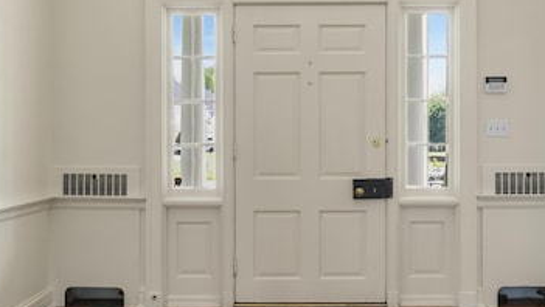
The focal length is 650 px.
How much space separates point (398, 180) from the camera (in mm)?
4911

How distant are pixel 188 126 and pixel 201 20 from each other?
0.83 metres

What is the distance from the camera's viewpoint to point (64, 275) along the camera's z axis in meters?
5.11

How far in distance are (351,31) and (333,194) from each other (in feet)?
4.12

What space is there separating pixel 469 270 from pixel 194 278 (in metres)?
2.08

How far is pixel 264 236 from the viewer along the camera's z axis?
502cm

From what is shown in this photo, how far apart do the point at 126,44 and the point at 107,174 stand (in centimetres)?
99

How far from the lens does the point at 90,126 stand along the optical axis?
5067 millimetres

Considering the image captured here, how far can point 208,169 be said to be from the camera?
16.9 feet

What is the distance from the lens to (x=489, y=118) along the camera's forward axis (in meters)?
4.84

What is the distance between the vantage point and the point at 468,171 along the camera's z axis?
4833 millimetres

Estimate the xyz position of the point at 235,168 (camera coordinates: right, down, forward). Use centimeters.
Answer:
(-28, 11, 501)

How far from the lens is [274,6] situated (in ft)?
16.3

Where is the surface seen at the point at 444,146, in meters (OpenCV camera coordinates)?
(1.34, -0.05, 5.00)

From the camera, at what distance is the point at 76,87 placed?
5063 mm

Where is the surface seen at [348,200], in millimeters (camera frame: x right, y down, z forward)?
(581, 360, 4958)

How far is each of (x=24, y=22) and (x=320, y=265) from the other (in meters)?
2.76

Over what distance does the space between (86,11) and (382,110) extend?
93.4 inches
